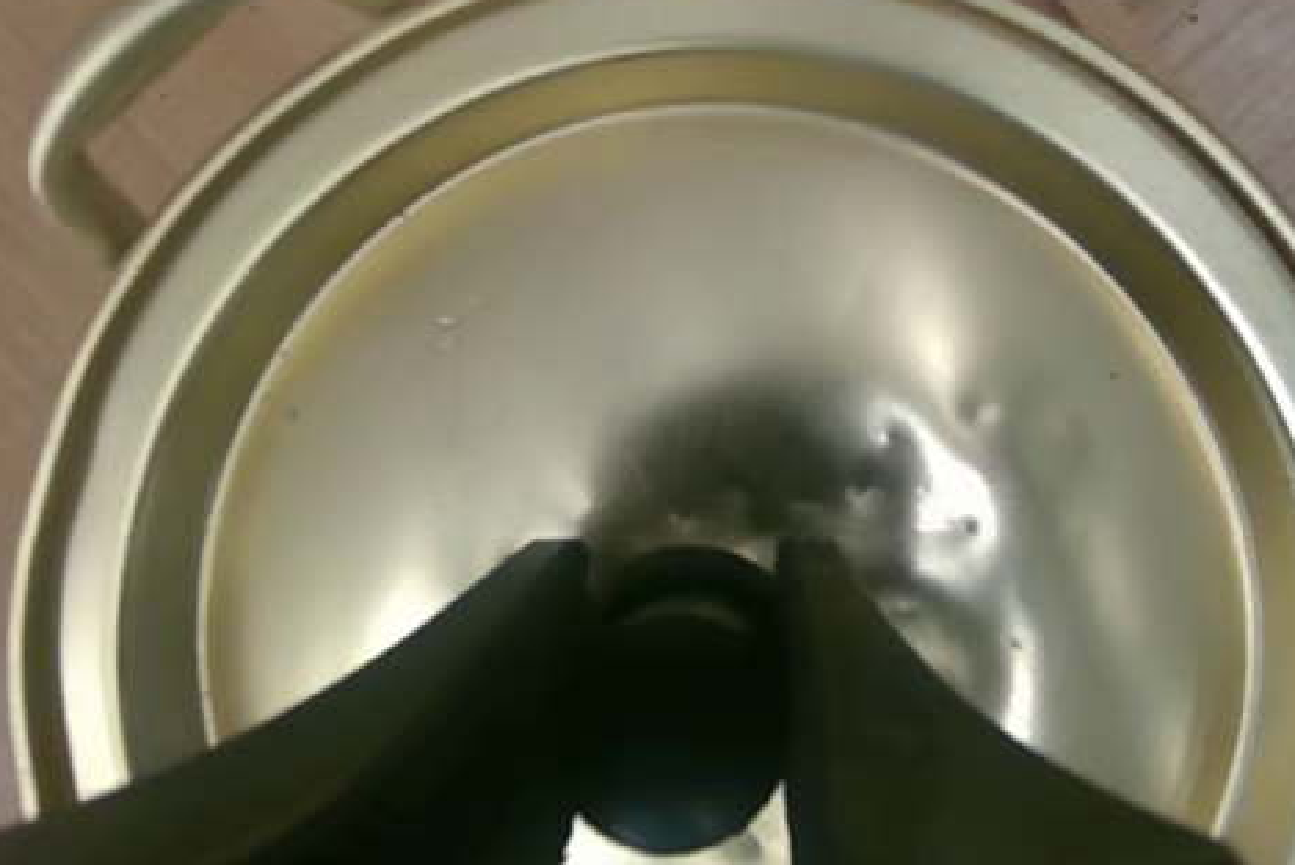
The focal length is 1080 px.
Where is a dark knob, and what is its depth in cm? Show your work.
Location: (680, 744)
Edge pixels: (667, 855), (686, 549)
Size in the image = sqrt((686 - 667)**2 + (855 - 549)**2) = 307 px
Actual size ~ 3.3 cm
Distance from the camera = focal length * actual size / size in the image = 1080 * 3.3 / 307 = 11.6 cm
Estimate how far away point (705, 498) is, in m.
0.138
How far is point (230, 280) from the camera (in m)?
0.136
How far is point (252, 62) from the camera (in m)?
0.221
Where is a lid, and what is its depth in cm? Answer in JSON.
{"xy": [727, 316], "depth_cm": 13.9}
